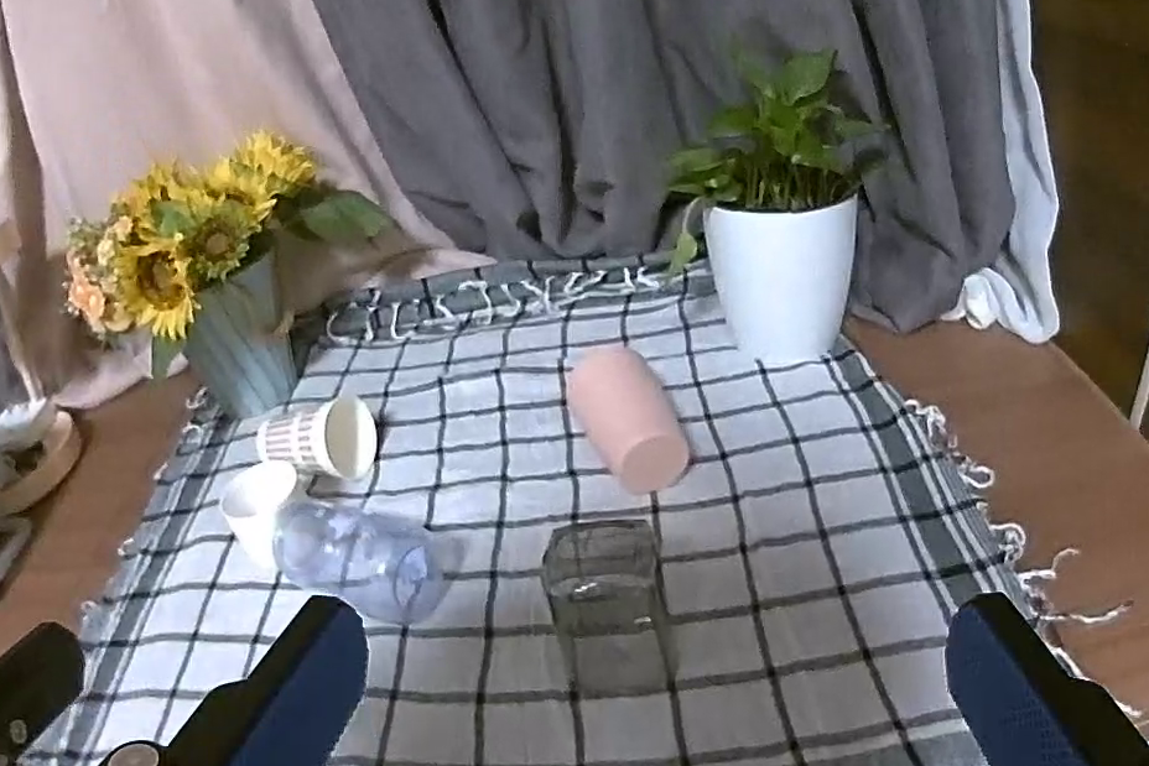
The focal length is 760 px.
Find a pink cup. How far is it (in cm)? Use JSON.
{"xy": [629, 420], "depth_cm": 56.7}
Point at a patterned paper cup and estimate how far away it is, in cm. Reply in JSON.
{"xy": [322, 436], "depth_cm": 59.2}
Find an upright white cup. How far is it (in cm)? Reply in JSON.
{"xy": [260, 506], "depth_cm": 53.8}
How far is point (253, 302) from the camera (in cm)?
68.1
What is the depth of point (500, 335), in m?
0.823
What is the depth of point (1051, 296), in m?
0.679
